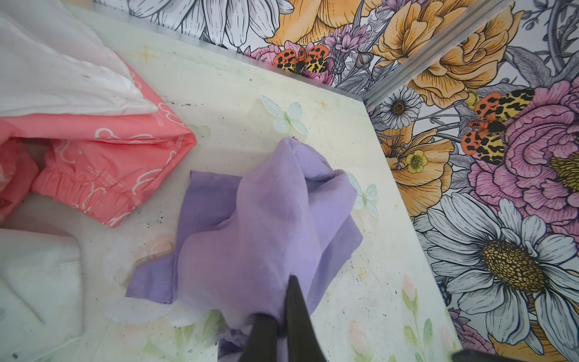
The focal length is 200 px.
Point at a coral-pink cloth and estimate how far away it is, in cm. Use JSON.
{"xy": [111, 157], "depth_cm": 19.9}
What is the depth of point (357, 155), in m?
0.51
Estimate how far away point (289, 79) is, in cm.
47.7
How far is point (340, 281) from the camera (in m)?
0.34
